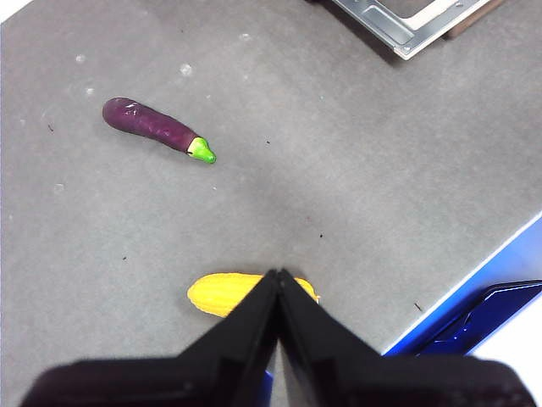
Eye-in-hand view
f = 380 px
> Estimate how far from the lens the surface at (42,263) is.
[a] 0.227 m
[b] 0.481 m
b
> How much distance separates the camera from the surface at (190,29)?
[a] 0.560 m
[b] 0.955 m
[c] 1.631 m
a
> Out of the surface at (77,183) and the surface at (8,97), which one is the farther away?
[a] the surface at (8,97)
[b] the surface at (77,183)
a
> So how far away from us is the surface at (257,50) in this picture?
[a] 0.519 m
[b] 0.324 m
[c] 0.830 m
a
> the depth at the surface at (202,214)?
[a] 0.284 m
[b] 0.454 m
b
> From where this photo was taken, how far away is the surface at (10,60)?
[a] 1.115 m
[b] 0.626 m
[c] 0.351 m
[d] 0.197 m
b
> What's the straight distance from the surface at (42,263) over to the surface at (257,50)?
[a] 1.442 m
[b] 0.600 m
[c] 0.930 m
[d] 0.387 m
d
